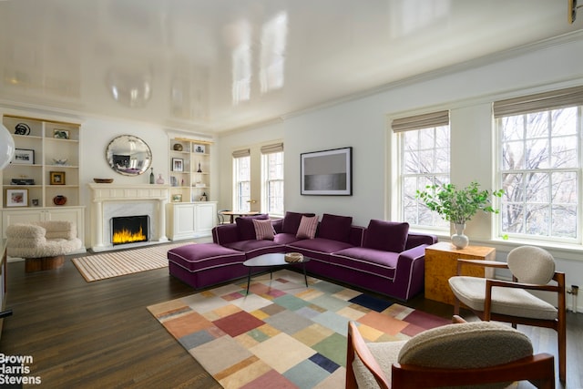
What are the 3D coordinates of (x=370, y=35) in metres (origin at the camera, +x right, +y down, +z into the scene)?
(0.79, -1.58, 2.88)

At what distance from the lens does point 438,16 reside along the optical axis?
2.57 m

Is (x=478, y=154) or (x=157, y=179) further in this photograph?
(x=157, y=179)

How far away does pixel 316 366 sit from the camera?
2047 mm

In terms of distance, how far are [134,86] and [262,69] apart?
2.04 metres

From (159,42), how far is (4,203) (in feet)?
15.2

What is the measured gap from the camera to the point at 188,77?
3.98 meters

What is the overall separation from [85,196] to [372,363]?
21.6 feet

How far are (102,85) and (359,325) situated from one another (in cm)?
466

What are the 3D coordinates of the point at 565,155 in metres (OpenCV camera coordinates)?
(2.92, -0.42, 3.08)

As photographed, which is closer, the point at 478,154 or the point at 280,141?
the point at 478,154

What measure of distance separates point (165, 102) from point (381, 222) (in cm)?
413

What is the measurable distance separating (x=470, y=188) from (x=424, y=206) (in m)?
0.74

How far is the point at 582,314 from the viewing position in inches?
111

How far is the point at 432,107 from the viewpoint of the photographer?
12.8 ft

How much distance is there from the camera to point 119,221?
246 inches

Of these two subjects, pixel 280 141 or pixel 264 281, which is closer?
pixel 264 281

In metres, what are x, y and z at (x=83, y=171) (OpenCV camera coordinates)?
(-4.22, -0.46, 5.86)

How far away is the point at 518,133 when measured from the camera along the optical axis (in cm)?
337

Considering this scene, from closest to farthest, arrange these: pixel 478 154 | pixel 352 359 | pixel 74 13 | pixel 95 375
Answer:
pixel 352 359, pixel 95 375, pixel 74 13, pixel 478 154

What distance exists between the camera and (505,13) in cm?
252

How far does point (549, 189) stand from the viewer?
3.19 m

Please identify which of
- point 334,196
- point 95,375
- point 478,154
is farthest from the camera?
point 334,196
